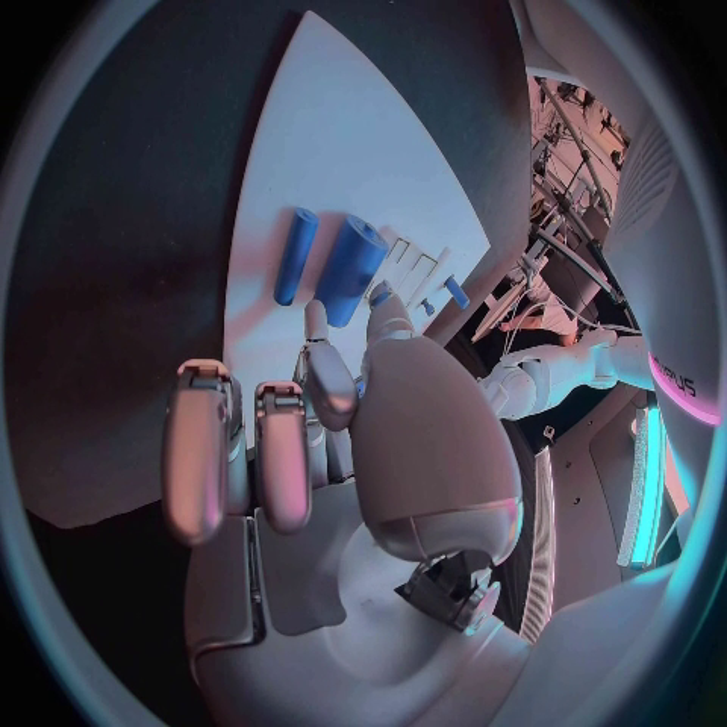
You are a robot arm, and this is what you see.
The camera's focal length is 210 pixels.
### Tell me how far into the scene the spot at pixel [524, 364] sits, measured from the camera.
about 325mm

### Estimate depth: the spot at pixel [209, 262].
about 90mm

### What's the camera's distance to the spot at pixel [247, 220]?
about 86mm

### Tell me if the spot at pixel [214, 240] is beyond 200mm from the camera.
no

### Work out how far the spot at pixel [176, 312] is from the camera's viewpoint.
about 92mm

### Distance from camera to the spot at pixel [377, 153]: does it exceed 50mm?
yes

